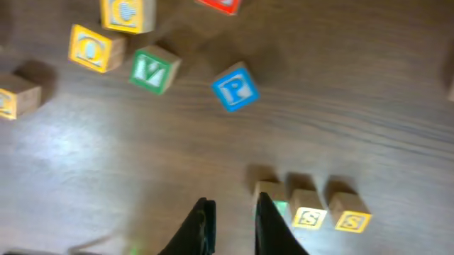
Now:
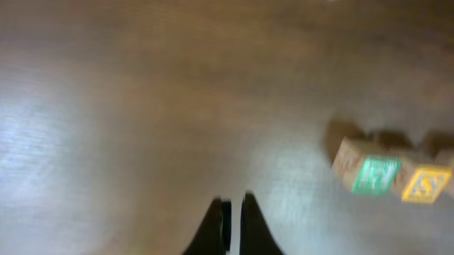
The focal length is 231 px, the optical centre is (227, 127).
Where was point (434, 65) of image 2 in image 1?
[315, 137]
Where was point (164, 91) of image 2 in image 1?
[138, 147]
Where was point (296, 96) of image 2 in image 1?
[220, 153]
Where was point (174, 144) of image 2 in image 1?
[147, 176]
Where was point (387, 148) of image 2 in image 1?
[291, 190]
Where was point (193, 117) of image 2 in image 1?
[156, 162]
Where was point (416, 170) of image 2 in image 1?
[300, 207]
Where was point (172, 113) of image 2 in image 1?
[144, 159]
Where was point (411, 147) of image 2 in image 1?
[312, 188]
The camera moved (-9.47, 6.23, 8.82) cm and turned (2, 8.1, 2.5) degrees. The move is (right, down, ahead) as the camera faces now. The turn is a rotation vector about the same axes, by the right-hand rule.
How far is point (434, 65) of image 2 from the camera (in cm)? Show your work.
In image 1: (315, 137)
Lens distortion: small
With the camera's turn undone = (315, 137) rotated by (-2, -8.1, -2.5) degrees = (280, 142)
Shift in x = 280 - 434 = -154 px
Pixels from centre = 280 - 227 = 53 px
Depth = (focal length × move right - pixels from centre × move ahead) / shift = (231 × (-9.47) - 53 × 8.82) / (-154) = (-2187.57 - 467.46) / (-154) = -2655.03 / (-154) = 17.2 cm
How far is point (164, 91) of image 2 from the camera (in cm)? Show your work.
In image 1: (138, 147)
Lens distortion: small
With the camera's turn undone = (138, 147) rotated by (-2, -8.1, -2.5) degrees = (99, 162)
Shift in y = 162 - 91 = 71 px
Pixels from centre = 162 - 127 = 35 px
Depth = (focal length × move down - pixels from centre × move ahead) / shift = (231 × 6.23 - 35 × 8.82) / 71 = (1439.13 - 308.7) / 71 = 1130.43 / 71 = 15.9 cm
